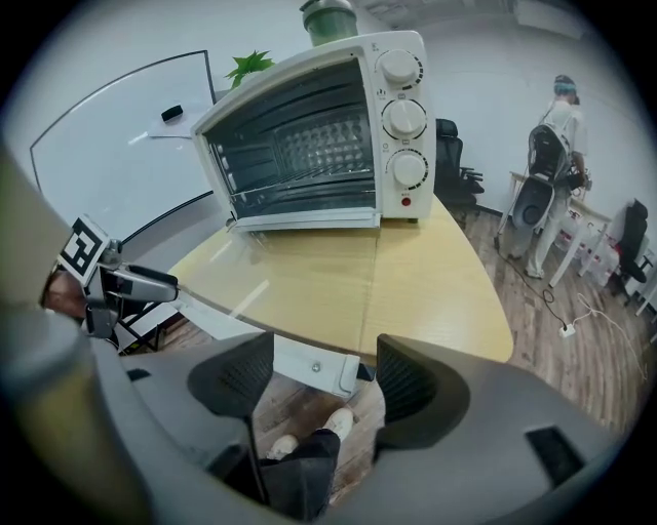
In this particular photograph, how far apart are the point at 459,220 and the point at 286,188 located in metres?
2.26

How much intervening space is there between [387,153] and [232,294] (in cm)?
27.2

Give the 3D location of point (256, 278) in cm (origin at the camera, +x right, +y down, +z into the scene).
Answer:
(-10.0, 3.0, 20.3)

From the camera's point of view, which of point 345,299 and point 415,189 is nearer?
point 345,299

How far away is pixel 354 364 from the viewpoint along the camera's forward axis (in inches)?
4.01

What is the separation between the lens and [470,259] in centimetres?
15.1

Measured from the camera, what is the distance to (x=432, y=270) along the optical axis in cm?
15.4

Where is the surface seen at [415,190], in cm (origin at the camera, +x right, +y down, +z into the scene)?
(11.5, -8.9, 17.9)

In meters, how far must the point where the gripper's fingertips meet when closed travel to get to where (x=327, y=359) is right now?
0.03

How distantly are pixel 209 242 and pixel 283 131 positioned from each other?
1.283ft

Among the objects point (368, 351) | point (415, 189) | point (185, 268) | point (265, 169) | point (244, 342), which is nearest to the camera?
point (244, 342)

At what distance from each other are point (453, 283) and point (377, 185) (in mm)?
156

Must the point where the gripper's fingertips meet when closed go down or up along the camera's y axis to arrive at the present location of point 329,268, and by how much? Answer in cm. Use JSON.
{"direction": "up", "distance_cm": 3.9}

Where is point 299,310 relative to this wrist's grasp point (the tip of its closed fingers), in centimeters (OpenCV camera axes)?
(-2.2, 0.1, 4.4)

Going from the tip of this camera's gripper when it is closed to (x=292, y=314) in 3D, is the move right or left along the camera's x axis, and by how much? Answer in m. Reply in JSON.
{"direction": "left", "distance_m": 0.029}

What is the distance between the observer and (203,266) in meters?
0.27

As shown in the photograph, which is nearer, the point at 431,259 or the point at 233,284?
the point at 431,259

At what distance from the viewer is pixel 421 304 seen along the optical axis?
0.418 ft

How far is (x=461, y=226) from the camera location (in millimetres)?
1553

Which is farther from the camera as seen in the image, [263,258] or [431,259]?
[263,258]

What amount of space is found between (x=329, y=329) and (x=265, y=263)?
0.15m

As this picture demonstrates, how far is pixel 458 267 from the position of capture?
0.486 feet

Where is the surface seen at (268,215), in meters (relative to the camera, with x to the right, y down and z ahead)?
(-0.126, -0.087, 0.308)

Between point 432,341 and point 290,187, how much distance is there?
0.928 feet

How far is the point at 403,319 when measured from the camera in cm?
12.1

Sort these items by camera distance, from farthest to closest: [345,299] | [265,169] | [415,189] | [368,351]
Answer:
1. [265,169]
2. [415,189]
3. [345,299]
4. [368,351]

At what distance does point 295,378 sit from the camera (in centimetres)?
10.1
